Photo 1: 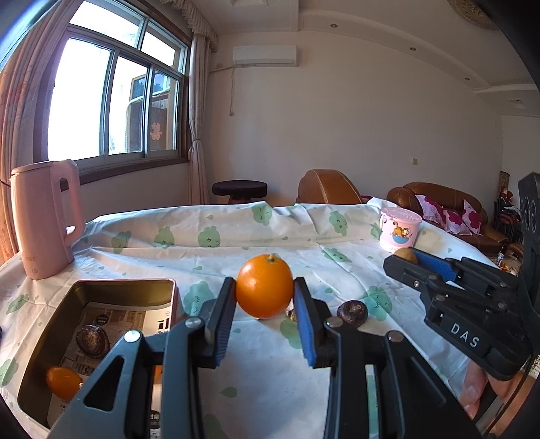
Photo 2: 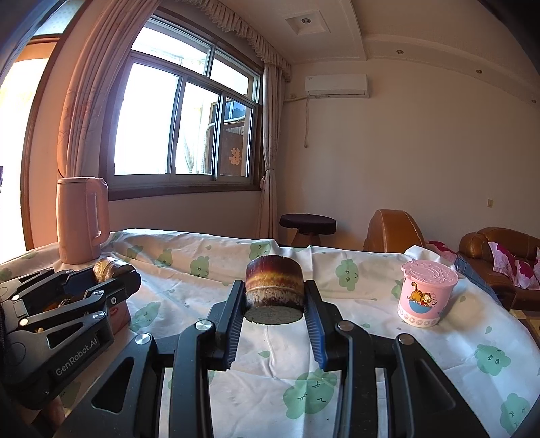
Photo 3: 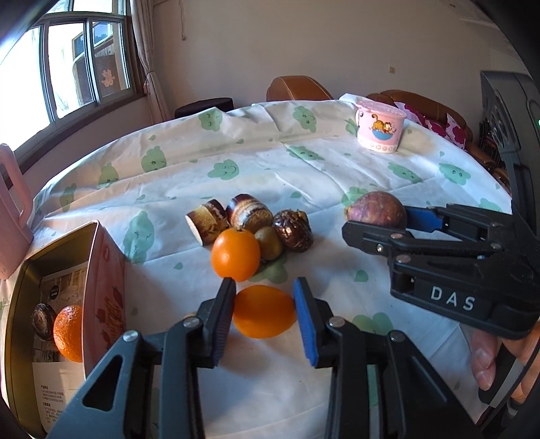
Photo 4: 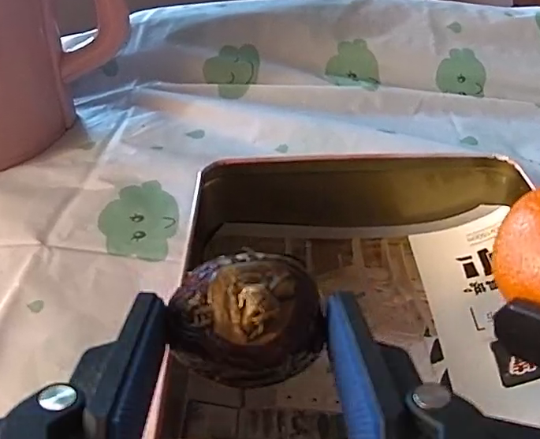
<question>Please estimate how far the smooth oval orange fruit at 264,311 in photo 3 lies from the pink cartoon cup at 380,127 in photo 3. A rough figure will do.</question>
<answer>0.4 metres</answer>
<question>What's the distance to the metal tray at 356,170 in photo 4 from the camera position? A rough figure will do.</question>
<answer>0.2 metres</answer>
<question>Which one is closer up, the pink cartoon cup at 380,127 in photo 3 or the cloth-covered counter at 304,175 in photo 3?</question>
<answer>The cloth-covered counter</answer>
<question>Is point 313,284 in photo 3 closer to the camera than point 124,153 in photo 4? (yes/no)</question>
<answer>Yes</answer>
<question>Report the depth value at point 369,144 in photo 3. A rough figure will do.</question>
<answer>0.3 metres</answer>
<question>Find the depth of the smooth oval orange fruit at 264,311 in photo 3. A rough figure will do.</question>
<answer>0.1 metres</answer>
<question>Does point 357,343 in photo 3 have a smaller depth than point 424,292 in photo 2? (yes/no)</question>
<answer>Yes</answer>
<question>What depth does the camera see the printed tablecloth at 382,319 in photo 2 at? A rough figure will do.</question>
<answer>0.3 metres</answer>
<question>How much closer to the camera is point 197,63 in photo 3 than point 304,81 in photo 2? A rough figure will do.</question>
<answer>0.6 metres</answer>
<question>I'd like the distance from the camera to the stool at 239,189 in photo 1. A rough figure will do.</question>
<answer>2.0 metres</answer>
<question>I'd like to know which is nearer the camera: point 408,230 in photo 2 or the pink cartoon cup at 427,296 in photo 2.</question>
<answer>The pink cartoon cup at 427,296 in photo 2</answer>
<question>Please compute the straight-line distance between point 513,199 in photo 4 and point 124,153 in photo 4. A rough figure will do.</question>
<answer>0.2 metres</answer>
